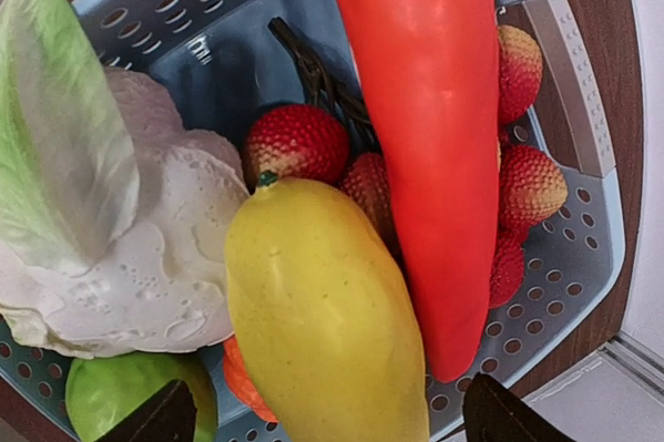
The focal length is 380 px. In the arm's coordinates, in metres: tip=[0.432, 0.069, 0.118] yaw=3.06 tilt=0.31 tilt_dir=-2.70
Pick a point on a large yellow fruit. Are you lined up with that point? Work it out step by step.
Large yellow fruit: pixel (328, 333)
Where the gripper would land: (328, 402)
Gap right in the image ≈ 0.000 m
Gap up in the image ≈ 0.025 m
Image right, in the arm's axes = (cos(yaw), sin(yaw)) = (cos(3.06), sin(3.06)) = (-0.997, 0.082)
Image up, in the arm's axes = (-sin(yaw), cos(yaw)) = (-0.082, -0.997)
Move = gap right × image right + gap up × image up = 0.000 × (-0.997, 0.082) + 0.025 × (-0.082, -0.997) = (-0.002, -0.025) m
Goal = tip + move = (0.432, 0.069) + (-0.002, -0.025) = (0.430, 0.044) m
Length of the move = √((-0.002)² + (-0.025)²) = 0.025 m
Lined up (within 0.02 m)? 0.025 ≥ 0.02, so no
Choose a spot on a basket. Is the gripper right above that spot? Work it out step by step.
Basket: pixel (182, 12)
Where the gripper would land: (328, 402)
Gap right in the image ≈ -0.033 m
Gap up in the image ≈ 0.113 m
Image right, in the arm's axes = (cos(yaw), sin(yaw)) = (cos(3.06), sin(3.06)) = (-0.997, 0.082)
Image up, in the arm's axes = (-sin(yaw), cos(yaw)) = (-0.082, -0.997)
Move = gap right × image right + gap up × image up = -0.033 × (-0.997, 0.082) + 0.113 × (-0.082, -0.997) = (0.024, -0.115) m
Goal = tip + move = (0.432, 0.069) + (0.024, -0.115) = (0.456, -0.046) m
Length of the move = √(0.024² + (-0.115)²) = 0.117 m
Lined up (within 0.02 m)? 0.117 ≥ 0.02, so no
